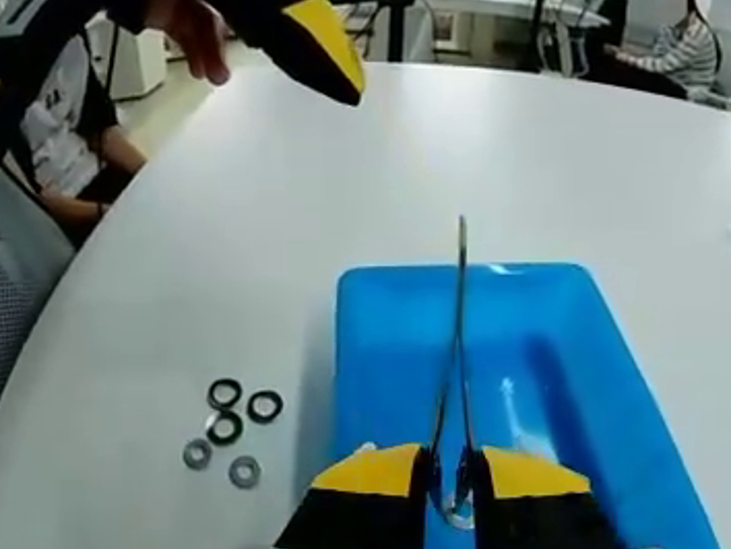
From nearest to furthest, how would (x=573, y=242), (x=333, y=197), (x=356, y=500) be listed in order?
1. (x=356, y=500)
2. (x=573, y=242)
3. (x=333, y=197)

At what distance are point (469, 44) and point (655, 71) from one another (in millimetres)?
1367

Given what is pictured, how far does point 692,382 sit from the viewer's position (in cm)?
19.6

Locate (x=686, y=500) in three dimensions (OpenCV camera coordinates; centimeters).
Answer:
(10.6, 8.3, 10.7)

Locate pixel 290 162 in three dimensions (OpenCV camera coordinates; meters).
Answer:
(-0.072, -0.102, 0.392)

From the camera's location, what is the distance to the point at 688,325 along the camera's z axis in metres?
0.230

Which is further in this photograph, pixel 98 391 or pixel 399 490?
pixel 98 391

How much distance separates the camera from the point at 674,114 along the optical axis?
1.814 ft

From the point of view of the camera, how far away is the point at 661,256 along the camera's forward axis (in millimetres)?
283

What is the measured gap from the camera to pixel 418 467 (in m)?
0.101

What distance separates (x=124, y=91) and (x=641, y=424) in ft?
12.036

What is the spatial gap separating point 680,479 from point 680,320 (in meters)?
0.161

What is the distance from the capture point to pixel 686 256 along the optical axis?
0.282 metres

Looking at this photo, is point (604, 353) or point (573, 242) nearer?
point (604, 353)

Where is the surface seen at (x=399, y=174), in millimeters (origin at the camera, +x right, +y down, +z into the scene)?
(28, -87, 373)

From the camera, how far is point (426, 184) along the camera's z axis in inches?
14.12

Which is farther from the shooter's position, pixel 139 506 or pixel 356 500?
pixel 139 506

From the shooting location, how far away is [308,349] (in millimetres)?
233

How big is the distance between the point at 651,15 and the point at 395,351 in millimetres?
4414

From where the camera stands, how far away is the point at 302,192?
13.84 inches

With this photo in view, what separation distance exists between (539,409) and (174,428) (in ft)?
0.597

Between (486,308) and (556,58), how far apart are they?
2.262 meters

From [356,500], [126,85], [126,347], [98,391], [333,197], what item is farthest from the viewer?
[126,85]
